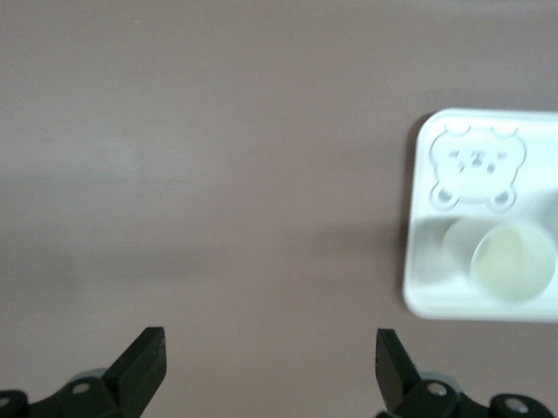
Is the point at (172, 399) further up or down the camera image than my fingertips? down
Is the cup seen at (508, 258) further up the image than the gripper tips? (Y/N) Y
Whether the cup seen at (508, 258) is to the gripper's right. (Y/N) Y
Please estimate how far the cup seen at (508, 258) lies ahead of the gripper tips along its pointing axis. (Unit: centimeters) 18.4cm
